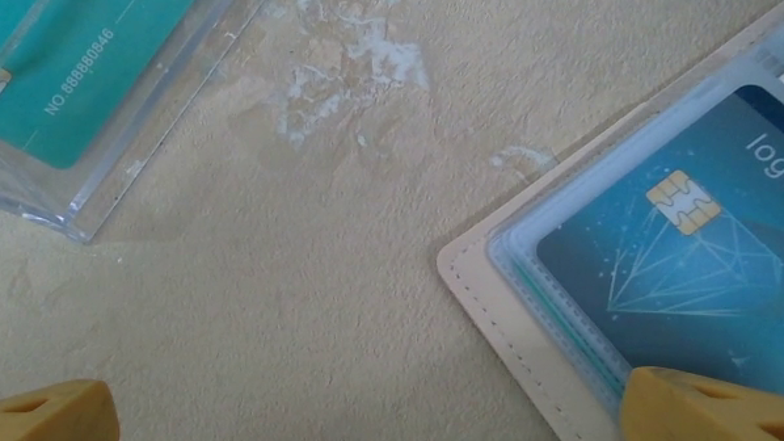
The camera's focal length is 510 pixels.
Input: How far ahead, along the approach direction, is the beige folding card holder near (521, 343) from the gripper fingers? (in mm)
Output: About 16 mm, forward only.
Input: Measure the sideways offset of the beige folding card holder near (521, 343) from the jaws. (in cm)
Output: Just about 3.4 cm right.
